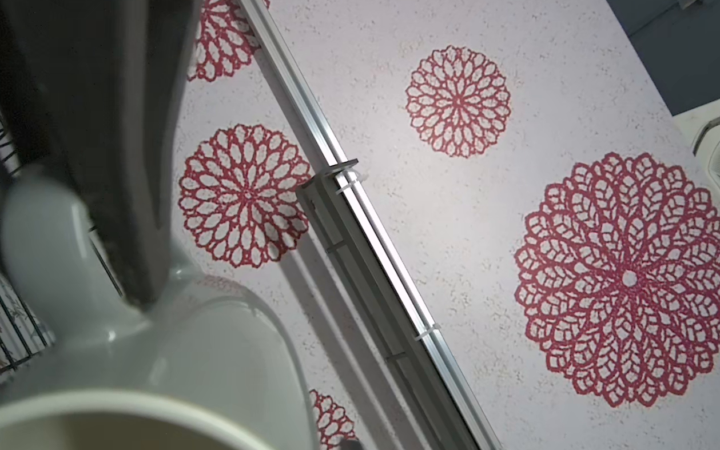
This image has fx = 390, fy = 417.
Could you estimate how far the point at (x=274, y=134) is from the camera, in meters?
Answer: 0.595 meters
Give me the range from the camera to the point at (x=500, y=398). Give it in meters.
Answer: 0.618 meters
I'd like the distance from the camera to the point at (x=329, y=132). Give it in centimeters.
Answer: 58.4 centimeters
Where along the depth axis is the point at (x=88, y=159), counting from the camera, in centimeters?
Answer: 5.9 centimeters
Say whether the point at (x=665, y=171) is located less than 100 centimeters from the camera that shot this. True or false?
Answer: true
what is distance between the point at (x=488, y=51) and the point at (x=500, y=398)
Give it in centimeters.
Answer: 52.5 centimeters
